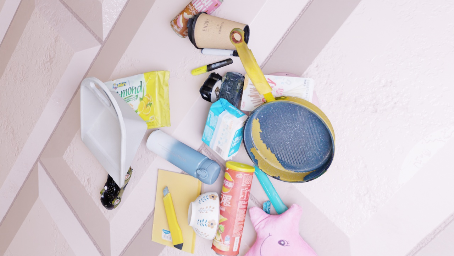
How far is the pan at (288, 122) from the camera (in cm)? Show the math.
Edges: (230, 38), (334, 145)
Physical size across the line of sight ~ 30.3 cm
Apparent size = sqrt((334 - 230)**2 + (145 - 38)**2) = 149 px
Focal length ~ 330 px
Distance from the camera = focal length * physical size / apparent size = 330 * 30.3 / 149 = 67.1 cm
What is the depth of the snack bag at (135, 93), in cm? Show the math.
Edges: (104, 84), (168, 84)
Physical size across the line of sight ~ 18.5 cm
Apparent size = 168 - 104 = 64 px
Distance from the camera = focal length * physical size / apparent size = 330 * 18.5 / 64 = 95.4 cm
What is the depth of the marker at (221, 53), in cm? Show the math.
Edges: (201, 51), (237, 53)
Physical size across the line of sight ~ 9.4 cm
Apparent size = sqrt((237 - 201)**2 + (53 - 51)**2) = 36 px
Distance from the camera = focal length * physical size / apparent size = 330 * 9.4 / 36 = 86.2 cm
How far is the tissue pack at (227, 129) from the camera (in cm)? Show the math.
Edges: (232, 104), (218, 154)
Physical size across the line of sight ~ 12.5 cm
Apparent size = sqrt((232 - 218)**2 + (154 - 104)**2) = 52 px
Distance from the camera = focal length * physical size / apparent size = 330 * 12.5 / 52 = 79.3 cm
